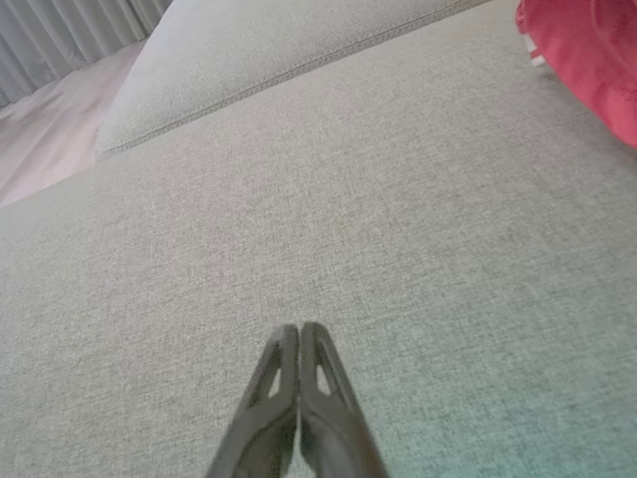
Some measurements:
Tell me how far into the scene the point at <355, 305> sits, measured from the camera. 6.4 inches
Need to know the nearer one: the point at <391, 326> or the point at <227, 269>. the point at <391, 326>
Report the depth value at the point at <438, 306>. 6.1 inches
The point at <436, 100> is how far from the camera? 10.1 inches
What's the distance to the point at <485, 396> from the camera position? 5.0 inches
